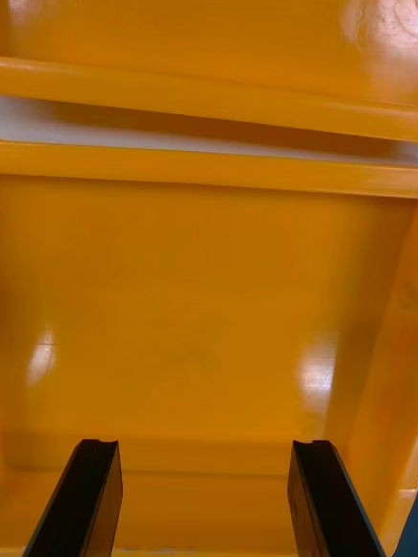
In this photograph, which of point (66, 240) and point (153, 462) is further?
point (153, 462)

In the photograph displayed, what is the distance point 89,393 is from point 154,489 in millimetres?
107

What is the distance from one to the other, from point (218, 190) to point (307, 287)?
9.6cm

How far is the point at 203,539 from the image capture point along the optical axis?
30.5 centimetres

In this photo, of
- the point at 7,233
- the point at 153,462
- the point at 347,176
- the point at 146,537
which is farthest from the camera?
the point at 153,462

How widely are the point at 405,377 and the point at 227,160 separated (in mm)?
195

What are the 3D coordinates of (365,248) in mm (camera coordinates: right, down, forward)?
(110, -21, 265)

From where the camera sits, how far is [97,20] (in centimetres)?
20.2

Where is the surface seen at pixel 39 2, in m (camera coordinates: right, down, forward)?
(-0.092, -0.150, 0.198)

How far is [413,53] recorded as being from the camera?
0.214 metres

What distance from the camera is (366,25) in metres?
0.208

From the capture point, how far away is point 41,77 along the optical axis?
15.6 cm

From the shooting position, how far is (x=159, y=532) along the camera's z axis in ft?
1.001

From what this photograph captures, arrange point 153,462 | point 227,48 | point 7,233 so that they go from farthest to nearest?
point 153,462, point 7,233, point 227,48

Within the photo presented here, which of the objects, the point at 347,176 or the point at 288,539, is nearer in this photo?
the point at 347,176

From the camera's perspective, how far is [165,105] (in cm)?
16.3

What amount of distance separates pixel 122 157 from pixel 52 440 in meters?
0.265

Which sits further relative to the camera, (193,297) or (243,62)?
(193,297)

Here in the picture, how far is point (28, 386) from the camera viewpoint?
0.302 m

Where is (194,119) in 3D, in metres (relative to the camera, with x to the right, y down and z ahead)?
(-0.009, -0.096, 0.227)

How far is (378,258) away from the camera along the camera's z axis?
269 mm

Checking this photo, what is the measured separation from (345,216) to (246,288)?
0.275 feet

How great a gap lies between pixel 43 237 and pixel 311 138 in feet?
0.610
